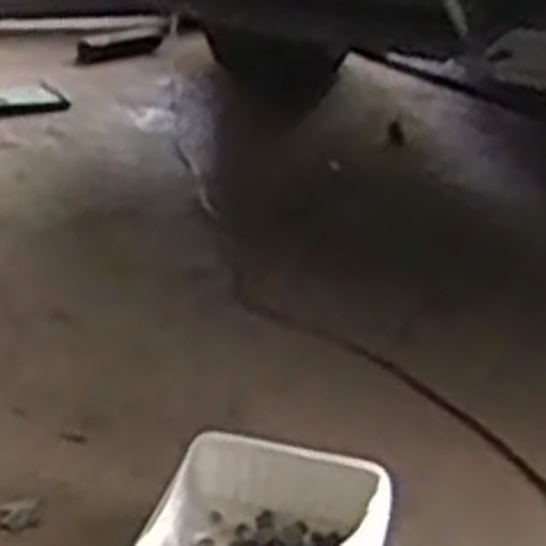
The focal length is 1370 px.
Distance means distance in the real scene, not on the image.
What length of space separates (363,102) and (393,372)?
1.42 meters

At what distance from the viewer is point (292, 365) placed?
1.54 meters

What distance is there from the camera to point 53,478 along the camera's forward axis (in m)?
1.43

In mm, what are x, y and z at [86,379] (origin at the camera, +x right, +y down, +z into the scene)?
(-211, 120, 1544)

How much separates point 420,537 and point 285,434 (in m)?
0.17

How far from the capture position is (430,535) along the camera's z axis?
135.3cm

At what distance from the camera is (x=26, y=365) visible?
156.9 cm

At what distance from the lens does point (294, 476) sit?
1332 mm

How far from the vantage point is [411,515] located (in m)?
1.37

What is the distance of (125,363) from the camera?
156.8cm

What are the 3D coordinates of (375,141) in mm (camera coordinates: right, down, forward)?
(186, -240, 2605)

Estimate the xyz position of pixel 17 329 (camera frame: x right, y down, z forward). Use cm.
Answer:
(-31.7, 6.9, 168.9)

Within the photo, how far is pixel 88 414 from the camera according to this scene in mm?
1521

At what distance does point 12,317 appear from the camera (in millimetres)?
1757

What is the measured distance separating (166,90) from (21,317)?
105.1cm
